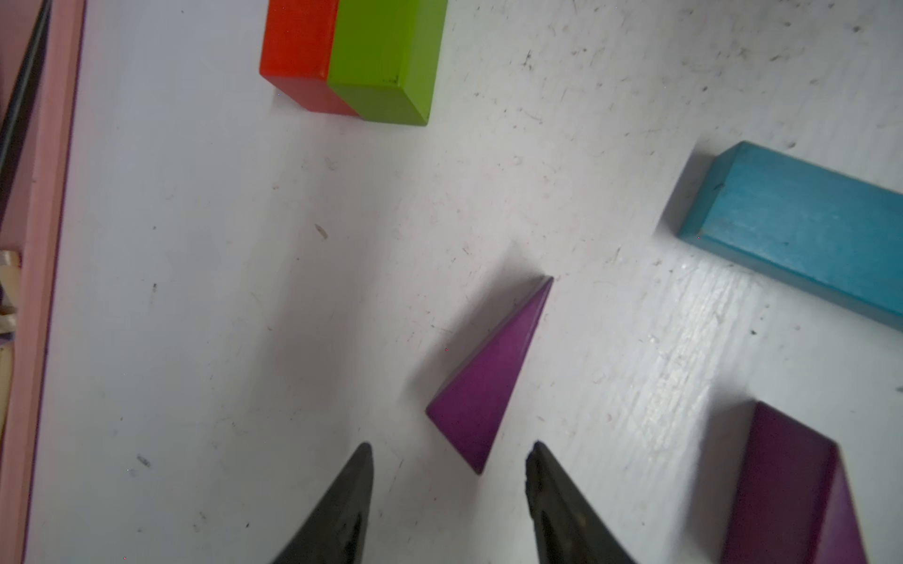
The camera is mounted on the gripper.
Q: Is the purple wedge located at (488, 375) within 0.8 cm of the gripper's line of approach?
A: No.
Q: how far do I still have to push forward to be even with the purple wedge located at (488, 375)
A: 0.014 m ahead.
